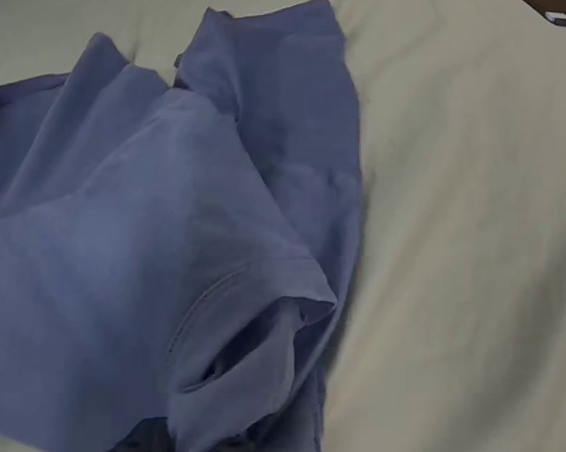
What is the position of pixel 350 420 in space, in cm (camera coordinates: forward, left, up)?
(16.0, -3.2, -8.1)

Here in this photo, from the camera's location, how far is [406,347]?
0.176 metres

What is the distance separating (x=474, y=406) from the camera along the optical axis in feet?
0.514

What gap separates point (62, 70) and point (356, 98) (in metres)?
0.303

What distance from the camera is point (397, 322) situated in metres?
0.183

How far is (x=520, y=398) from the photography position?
0.155 metres

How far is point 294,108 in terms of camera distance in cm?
25.1

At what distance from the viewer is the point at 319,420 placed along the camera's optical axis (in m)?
0.158

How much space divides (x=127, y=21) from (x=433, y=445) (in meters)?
0.478

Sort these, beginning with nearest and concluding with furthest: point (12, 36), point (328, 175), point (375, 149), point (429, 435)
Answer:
point (429, 435) < point (328, 175) < point (375, 149) < point (12, 36)

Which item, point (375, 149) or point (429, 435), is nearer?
point (429, 435)

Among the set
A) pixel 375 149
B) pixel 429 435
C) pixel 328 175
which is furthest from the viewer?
pixel 375 149

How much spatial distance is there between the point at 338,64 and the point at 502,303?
0.194 meters

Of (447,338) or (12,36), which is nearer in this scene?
(447,338)

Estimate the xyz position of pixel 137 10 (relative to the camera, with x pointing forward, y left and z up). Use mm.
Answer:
(423, 159, 264)

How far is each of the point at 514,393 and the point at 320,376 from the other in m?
0.091

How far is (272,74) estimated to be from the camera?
0.270 m

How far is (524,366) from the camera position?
16.4 centimetres

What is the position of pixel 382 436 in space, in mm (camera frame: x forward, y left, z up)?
(154, -46, -86)

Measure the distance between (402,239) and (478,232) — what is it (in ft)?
0.143

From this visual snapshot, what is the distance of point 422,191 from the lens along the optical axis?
0.224 m

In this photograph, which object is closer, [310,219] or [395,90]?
[310,219]

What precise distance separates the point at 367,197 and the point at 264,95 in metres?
0.094
